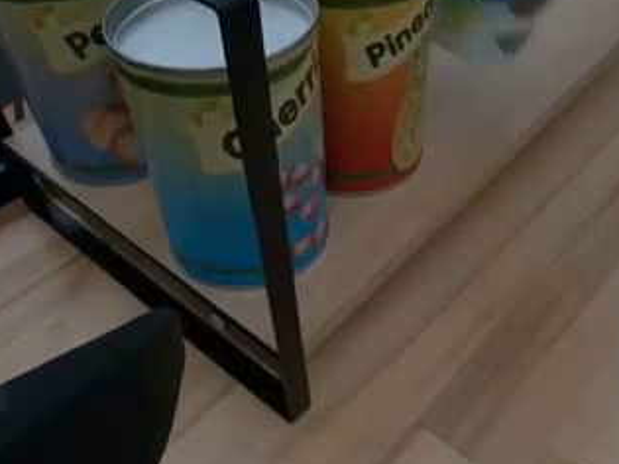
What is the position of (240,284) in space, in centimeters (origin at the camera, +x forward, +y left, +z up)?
(24.4, 2.6, -2.0)

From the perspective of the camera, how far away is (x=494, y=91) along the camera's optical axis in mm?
335

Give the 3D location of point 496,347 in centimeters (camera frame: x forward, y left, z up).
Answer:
(27.7, -8.3, -5.1)

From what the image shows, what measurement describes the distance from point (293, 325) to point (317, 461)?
0.216 feet

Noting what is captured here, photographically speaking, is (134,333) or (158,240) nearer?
(134,333)

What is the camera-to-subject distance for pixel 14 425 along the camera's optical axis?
0.068 meters

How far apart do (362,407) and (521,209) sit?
144 mm

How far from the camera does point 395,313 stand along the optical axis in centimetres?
29.3

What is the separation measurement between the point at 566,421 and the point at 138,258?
0.192 m

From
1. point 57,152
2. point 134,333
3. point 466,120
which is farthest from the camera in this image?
point 466,120

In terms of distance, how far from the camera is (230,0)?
126 millimetres

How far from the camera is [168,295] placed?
298 mm

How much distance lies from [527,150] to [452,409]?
0.177 metres

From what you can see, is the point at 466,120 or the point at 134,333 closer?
the point at 134,333

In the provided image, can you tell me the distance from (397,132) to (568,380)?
128 mm

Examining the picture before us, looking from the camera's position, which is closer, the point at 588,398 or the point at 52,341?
the point at 588,398

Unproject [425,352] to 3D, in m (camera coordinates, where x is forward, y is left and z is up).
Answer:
(0.278, -0.051, -0.053)

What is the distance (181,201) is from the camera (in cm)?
22.1

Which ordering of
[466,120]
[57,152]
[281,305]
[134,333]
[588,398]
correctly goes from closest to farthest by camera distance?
[134,333] → [281,305] → [588,398] → [57,152] → [466,120]

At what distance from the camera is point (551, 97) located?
1.077 ft

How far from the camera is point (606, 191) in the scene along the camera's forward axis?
33.9 centimetres

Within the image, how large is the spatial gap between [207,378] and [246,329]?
5.1 cm

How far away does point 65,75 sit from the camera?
252 mm
